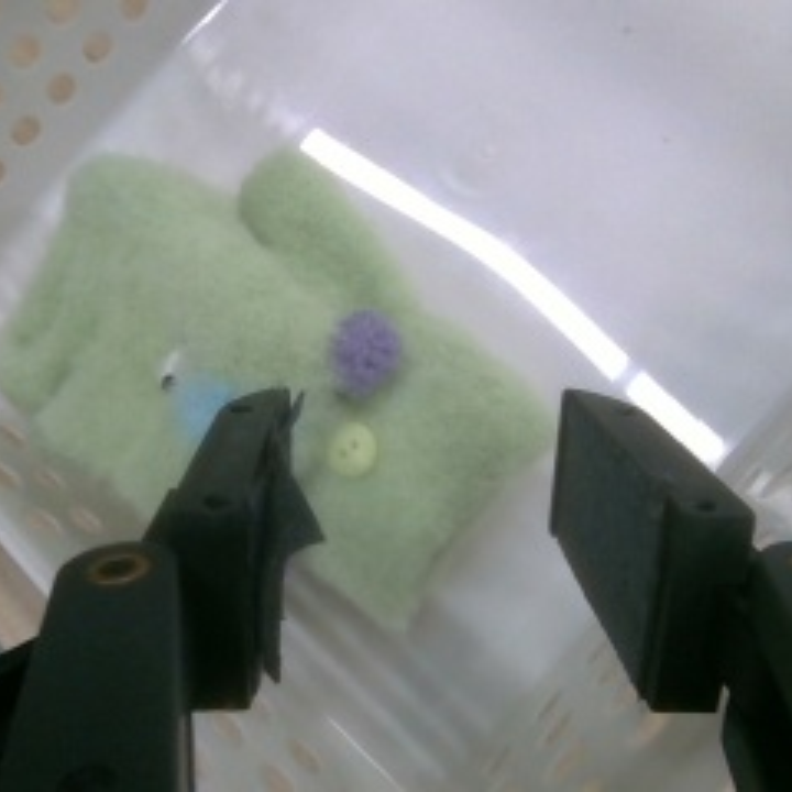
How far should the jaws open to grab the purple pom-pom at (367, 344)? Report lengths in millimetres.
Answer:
Best guess: 16 mm.
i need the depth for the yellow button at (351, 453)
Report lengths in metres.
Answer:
Roughly 0.162 m.
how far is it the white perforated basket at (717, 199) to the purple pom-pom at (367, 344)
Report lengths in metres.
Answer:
Roughly 0.098 m.
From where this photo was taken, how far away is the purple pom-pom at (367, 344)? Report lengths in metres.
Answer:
I'd say 0.164 m.
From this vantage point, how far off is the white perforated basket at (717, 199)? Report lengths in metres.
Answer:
I'd estimate 0.181 m.
